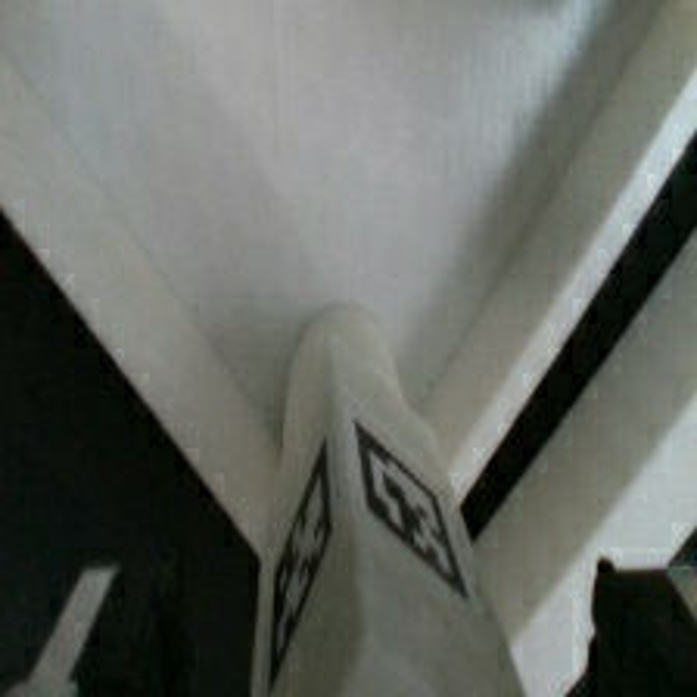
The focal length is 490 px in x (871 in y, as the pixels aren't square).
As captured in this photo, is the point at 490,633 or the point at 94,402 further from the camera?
the point at 94,402

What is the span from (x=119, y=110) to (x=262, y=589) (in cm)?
7.9

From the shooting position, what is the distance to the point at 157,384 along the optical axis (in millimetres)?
113

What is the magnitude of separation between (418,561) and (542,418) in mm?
96

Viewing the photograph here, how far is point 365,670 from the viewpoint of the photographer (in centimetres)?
5.5

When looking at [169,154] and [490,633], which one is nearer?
[490,633]

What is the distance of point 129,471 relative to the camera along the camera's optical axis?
0.479 ft

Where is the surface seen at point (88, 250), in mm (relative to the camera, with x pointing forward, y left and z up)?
(111, 60, 12)

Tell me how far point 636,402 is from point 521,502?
0.037m

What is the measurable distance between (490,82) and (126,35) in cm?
9.5

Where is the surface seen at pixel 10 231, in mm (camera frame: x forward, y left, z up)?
(131, 91, 17)

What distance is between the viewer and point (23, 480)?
0.143m

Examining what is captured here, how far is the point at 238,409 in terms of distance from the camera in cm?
13.6

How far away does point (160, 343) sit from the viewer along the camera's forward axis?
11.7 cm

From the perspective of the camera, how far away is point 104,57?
0.124m

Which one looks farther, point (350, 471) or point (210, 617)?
point (210, 617)

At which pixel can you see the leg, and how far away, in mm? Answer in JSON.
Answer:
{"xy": [368, 514], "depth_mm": 74}

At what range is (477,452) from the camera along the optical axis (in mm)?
124
